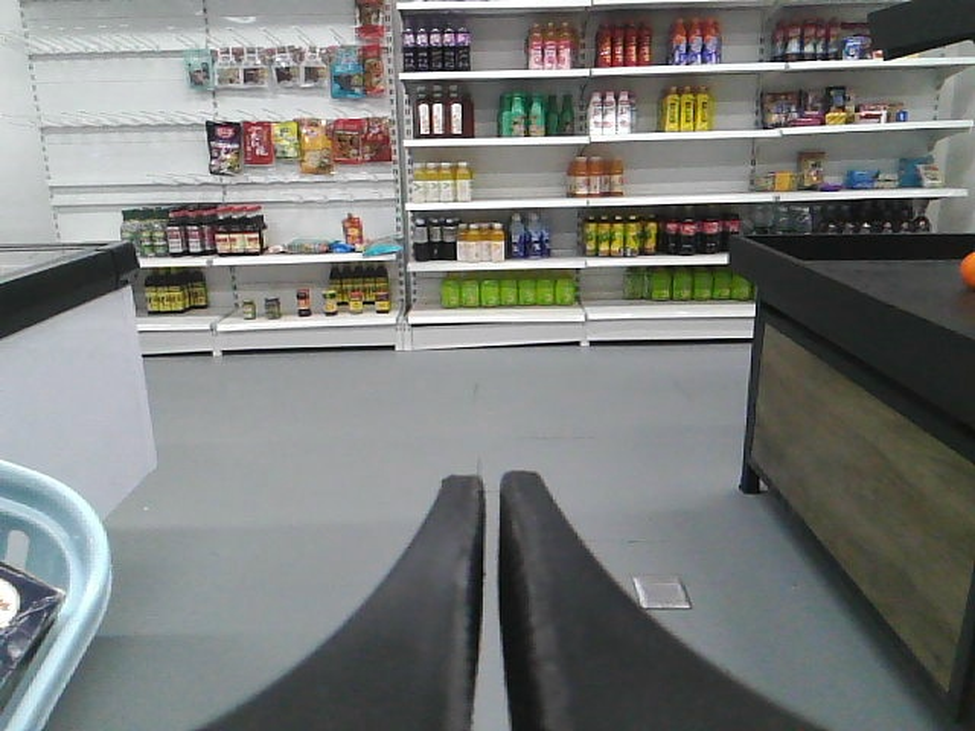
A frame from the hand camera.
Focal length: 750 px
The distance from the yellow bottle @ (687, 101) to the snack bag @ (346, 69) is one thousand six hundred seventy-three millimetres.
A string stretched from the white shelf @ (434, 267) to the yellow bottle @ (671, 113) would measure one thousand three hundred sixty millimetres.
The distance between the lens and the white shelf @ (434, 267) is three thousand seven hundred twenty-eight millimetres.
